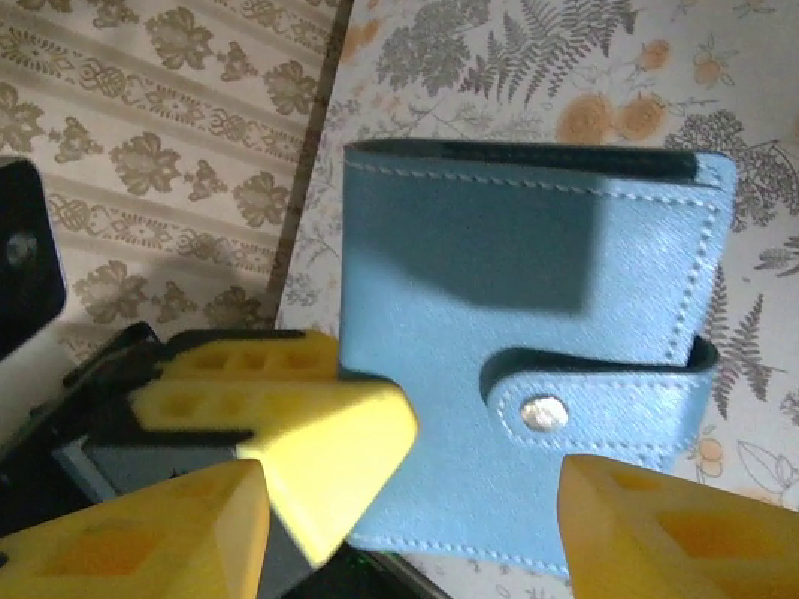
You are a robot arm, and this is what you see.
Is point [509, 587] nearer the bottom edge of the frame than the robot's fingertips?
Yes.
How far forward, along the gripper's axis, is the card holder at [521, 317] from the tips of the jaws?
The card holder at [521, 317] is 1.4 in ahead.
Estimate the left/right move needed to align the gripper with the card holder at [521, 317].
About 0.9 in right.
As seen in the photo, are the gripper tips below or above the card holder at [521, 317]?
In the photo, the gripper tips are below the card holder at [521, 317].
